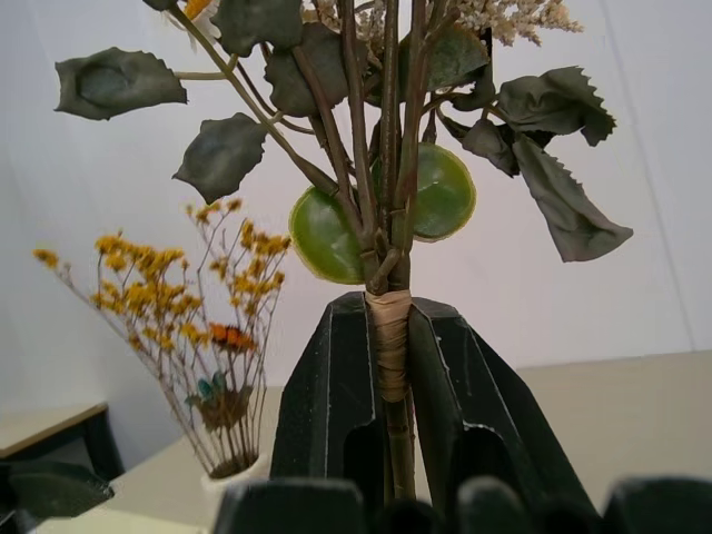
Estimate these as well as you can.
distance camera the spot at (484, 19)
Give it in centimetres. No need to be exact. Depth: 10 cm.
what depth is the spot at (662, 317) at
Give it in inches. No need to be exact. It's 22 in away.
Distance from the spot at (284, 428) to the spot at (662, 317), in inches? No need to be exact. Somewhere around 25 in.
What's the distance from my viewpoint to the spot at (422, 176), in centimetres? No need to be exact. I'd say 10 cm.
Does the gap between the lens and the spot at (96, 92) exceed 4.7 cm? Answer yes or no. yes
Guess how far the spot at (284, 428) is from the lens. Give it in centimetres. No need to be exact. Somewhere near 6 cm.
